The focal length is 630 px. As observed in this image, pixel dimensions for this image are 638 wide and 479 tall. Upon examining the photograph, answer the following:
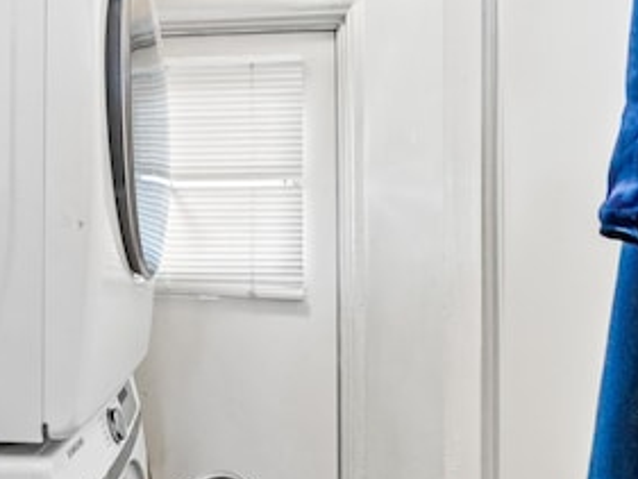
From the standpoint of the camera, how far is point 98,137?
83 cm

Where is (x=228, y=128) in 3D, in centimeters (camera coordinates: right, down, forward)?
(-31, -36, 206)

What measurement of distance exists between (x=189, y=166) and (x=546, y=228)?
1474mm

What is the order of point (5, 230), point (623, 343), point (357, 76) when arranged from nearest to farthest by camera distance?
point (623, 343) < point (5, 230) < point (357, 76)

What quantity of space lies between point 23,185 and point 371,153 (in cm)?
124

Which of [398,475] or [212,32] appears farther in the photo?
[212,32]

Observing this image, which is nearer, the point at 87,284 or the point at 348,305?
the point at 87,284

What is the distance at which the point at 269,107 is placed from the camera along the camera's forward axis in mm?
2086

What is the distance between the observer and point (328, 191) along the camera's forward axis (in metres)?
2.09

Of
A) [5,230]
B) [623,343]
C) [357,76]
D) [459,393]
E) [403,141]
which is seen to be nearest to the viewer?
[623,343]

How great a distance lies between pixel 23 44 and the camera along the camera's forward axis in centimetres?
76

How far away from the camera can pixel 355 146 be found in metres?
2.01

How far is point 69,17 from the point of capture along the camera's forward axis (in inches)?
30.6

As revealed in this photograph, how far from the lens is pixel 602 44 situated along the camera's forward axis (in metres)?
0.65

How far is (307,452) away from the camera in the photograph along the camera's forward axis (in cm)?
206

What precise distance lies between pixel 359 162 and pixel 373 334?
0.53m

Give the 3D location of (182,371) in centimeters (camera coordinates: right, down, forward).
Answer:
(-45, 43, 202)

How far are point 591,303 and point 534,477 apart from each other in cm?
21

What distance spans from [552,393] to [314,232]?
4.60 feet

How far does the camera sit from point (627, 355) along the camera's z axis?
1.62 ft

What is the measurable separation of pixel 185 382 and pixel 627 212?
5.84 ft

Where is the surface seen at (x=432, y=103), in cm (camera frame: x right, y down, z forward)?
(20, -26, 129)

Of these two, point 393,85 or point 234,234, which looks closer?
point 393,85
